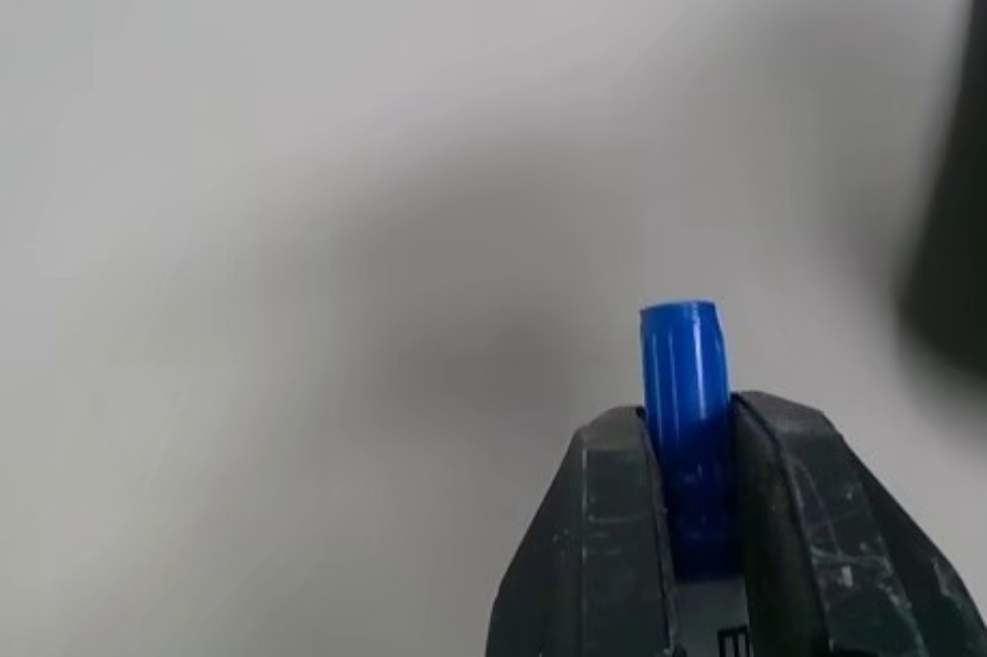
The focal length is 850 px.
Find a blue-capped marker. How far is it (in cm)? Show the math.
Pixel: (681, 337)
Edges: (681, 302), (699, 579)
Size in the image = √((699 − 681)² + (579 − 302)²) = 278 px
Physical size ≈ 3.2 cm
Distance = focal length × physical size ÷ size in the image = 850 × 3.2 ÷ 278 = 9.8 cm
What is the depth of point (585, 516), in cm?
7.4
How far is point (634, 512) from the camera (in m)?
0.074
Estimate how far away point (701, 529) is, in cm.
9.3
